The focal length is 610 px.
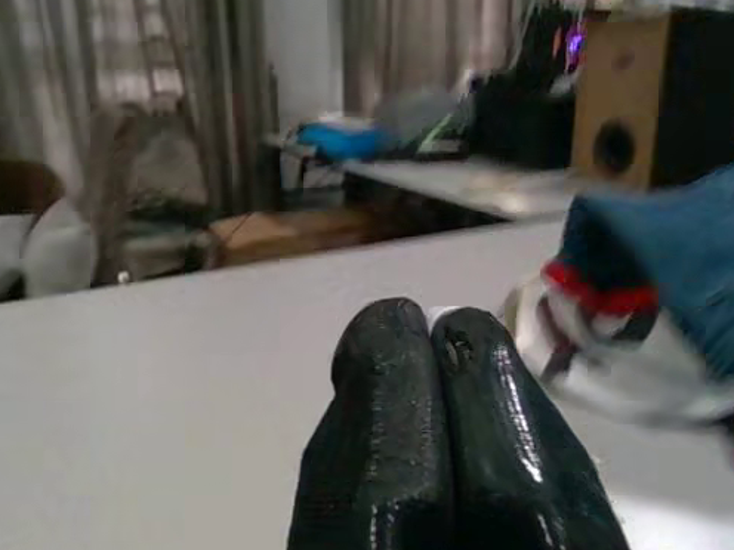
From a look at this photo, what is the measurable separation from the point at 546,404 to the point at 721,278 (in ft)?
1.248

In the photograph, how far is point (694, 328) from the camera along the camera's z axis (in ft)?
1.239

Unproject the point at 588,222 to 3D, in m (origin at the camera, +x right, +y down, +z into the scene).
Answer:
(0.184, -0.044, 0.499)

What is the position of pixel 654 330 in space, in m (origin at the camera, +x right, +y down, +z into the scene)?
(0.207, 0.040, 0.428)

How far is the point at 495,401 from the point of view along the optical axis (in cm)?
6.8

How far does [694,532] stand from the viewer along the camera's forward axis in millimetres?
323

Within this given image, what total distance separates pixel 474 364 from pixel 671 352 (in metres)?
0.400

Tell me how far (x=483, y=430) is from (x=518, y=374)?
0.010 meters

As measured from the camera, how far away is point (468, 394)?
0.070 m

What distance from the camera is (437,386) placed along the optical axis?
72 mm

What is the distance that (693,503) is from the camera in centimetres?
34.5

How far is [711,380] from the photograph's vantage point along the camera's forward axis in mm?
400

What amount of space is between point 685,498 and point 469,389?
35.0cm

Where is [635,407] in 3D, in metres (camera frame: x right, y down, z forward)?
(0.194, 0.095, 0.429)

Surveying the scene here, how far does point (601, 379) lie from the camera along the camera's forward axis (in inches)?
17.86

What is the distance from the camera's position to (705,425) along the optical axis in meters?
0.414

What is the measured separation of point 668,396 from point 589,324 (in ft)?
0.284
